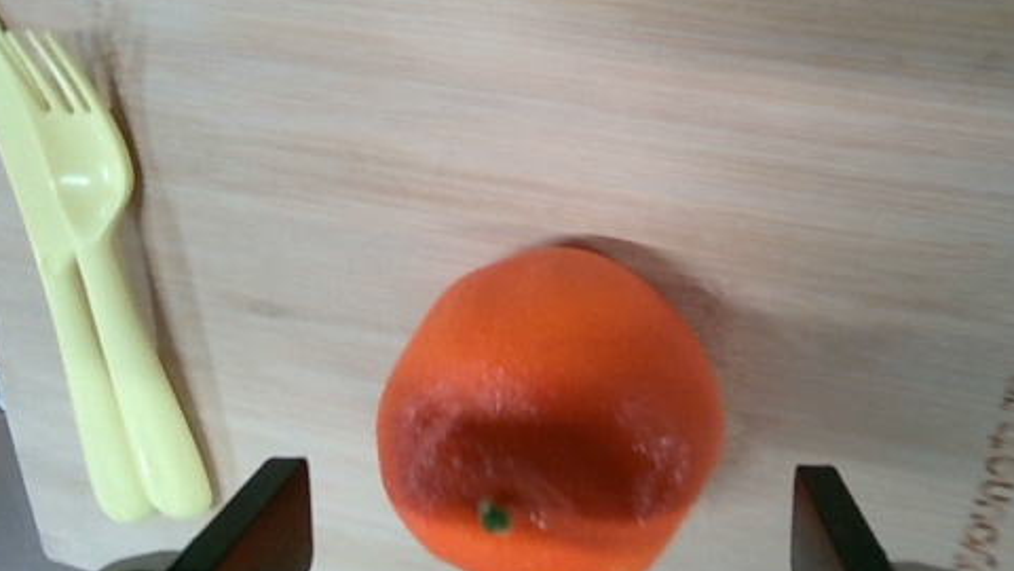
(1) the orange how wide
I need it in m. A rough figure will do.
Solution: About 0.07 meters.
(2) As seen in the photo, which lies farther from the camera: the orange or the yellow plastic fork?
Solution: The yellow plastic fork.
